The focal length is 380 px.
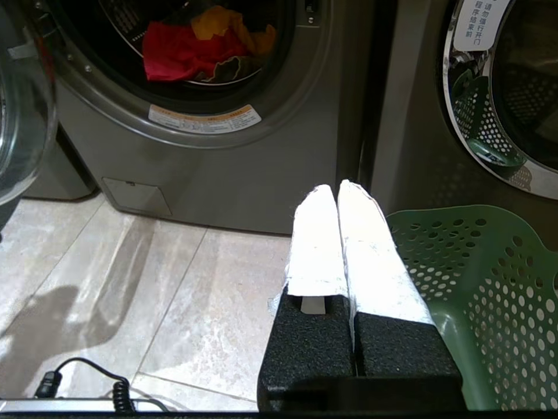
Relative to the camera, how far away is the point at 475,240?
652 mm

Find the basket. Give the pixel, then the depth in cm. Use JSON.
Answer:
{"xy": [512, 303], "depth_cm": 61.8}

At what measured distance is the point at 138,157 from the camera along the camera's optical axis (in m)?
0.855

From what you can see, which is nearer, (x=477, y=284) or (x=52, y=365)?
(x=477, y=284)

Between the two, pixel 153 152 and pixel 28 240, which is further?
pixel 28 240

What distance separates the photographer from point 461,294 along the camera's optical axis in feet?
2.473

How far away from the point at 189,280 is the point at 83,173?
0.436m

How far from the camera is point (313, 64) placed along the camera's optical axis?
1.982 feet

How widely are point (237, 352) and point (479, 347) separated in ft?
1.614

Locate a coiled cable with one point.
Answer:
(122, 397)

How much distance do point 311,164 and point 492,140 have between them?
1.093 feet

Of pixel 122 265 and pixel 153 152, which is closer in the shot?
pixel 153 152

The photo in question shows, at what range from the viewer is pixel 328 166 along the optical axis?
2.483 feet

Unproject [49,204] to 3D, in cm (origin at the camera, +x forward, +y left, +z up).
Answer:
(112.2, 67.0, 1.5)

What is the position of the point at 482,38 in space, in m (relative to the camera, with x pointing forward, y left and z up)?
(0.469, -0.265, 0.224)

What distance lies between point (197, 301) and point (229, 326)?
10.4 cm

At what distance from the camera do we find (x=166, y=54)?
32.60 inches

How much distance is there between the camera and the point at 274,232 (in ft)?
3.161

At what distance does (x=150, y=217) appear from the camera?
1056 millimetres
